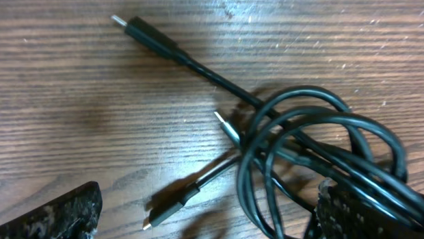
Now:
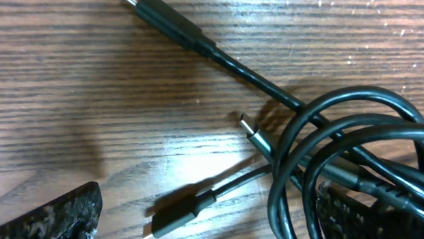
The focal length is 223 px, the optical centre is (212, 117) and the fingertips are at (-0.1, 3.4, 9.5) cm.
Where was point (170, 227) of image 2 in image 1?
[163, 216]
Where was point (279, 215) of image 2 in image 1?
[245, 189]
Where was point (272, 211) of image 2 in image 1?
[239, 186]
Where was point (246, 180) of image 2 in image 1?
[222, 170]
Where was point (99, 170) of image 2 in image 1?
[107, 175]
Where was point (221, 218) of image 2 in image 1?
[205, 206]
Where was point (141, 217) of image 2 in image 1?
[140, 214]
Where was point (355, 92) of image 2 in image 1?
[300, 90]
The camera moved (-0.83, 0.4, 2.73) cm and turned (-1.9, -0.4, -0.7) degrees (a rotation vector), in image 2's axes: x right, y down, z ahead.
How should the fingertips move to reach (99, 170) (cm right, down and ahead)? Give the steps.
Same point in image 1: (107, 175)
Lens distortion: small
Without the rotation = (107, 175) rotated by (1.9, 0.4, 0.7) degrees = (109, 166)
Shift in x = 109 − 99 = 10 px
Pixels from centre = 109 − 212 = -103 px
Depth = (focal length × move right − pixels from centre × move ahead) / shift = (223 × (-0.83) − (-103) × 2.73) / 10 = (-185.09 − (-281.19)) / 10 = 96.1 / 10 = 9.6 cm
Right of the camera = (x − centre x) × depth / focal length = (99 − 212) × 9.6 / 223 = -4.9 cm
Down from the camera = (y − centre y) × depth / focal length = (170 − 117) × 9.6 / 223 = 2.3 cm
From the fingertips = (right, down, depth) − fingertips = (-4.9, 2.3, 9.6) − (-0.1, 3.4, 9.5) = (-4.8, -1.1, 0.1) cm
Between the fingers? maybe
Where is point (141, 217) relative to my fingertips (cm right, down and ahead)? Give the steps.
Same point in image 1: (140, 214)
Lens distortion: small
Without the rotation = (140, 214) rotated by (1.9, 0.4, 0.7) degrees = (142, 204)
Shift in y = 204 − 217 = -13 px
Pixels from centre = 204 − 117 = 87 px
Depth = (focal length × move down − pixels from centre × move ahead) / shift = (223 × 0.4 − 87 × 2.73) / (-13) = (89.2 − 237.51) / (-13) = -148.31 / (-13) = 11.4 cm
Right of the camera = (x − centre x) × depth / focal length = (141 − 212) × 11.4 / 223 = -3.6 cm
Down from the camera = (y − centre y) × depth / focal length = (217 − 117) × 11.4 / 223 = 5.1 cm
From the fingertips = (right, down, depth) − fingertips = (-3.6, 5.1, 11.4) − (-0.1, 3.4, 9.5) = (-3.5, 1.7, 1.9) cm
Between the fingers? no
